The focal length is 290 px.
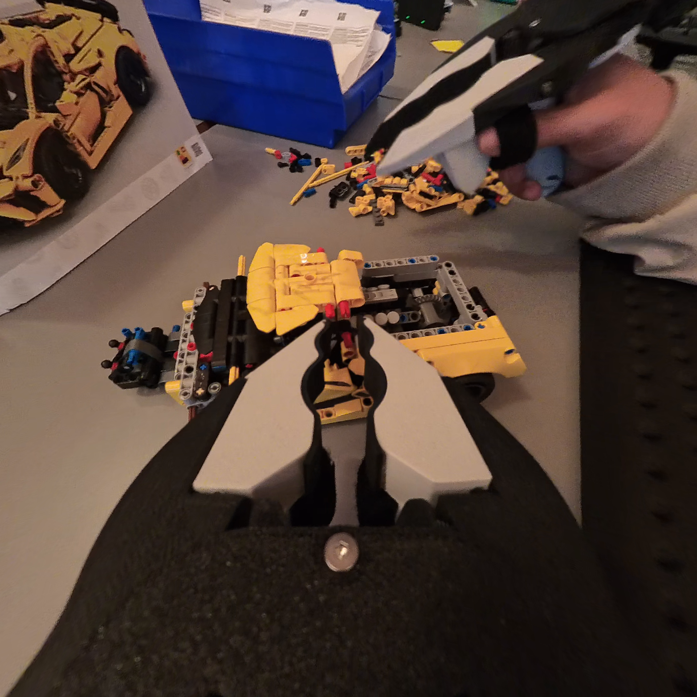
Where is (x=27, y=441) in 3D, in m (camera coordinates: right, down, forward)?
(-0.198, 0.057, 0.180)

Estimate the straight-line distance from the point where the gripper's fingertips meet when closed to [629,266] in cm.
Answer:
25.9

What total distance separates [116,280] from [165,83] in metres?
0.211

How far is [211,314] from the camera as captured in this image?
0.180 m

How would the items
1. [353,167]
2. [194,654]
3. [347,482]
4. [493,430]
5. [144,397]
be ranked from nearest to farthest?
[194,654] → [493,430] → [347,482] → [144,397] → [353,167]

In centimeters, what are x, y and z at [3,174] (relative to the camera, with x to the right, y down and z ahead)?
(-24.1, -12.1, 20.4)

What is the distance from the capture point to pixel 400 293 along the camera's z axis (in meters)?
0.191

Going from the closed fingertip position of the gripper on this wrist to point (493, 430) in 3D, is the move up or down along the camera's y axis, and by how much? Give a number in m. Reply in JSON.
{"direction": "down", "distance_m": 0.036}

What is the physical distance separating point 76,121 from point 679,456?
47.4 cm

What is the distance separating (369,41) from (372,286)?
0.396 meters

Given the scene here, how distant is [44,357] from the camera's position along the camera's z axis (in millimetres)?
211

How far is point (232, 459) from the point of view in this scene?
69mm

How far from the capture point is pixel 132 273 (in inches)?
10.09

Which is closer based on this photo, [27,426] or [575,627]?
[575,627]

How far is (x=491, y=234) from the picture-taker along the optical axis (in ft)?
0.968

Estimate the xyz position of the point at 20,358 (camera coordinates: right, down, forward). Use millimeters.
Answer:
(-235, 7, 209)

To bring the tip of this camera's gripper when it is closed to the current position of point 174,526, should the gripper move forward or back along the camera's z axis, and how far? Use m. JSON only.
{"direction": "back", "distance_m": 0.096}

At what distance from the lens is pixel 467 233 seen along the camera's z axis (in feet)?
0.969

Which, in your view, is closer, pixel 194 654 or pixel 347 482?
pixel 194 654

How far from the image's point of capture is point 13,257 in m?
0.221

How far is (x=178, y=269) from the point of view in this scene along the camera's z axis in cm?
26.0

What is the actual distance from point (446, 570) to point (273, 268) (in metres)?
0.159

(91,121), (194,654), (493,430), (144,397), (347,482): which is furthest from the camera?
(91,121)

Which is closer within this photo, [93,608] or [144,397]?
[93,608]

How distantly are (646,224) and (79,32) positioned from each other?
0.445 meters

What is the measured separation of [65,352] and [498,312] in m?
0.333

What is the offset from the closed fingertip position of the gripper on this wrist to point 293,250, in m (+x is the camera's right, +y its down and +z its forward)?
(-0.033, -0.044, 0.023)
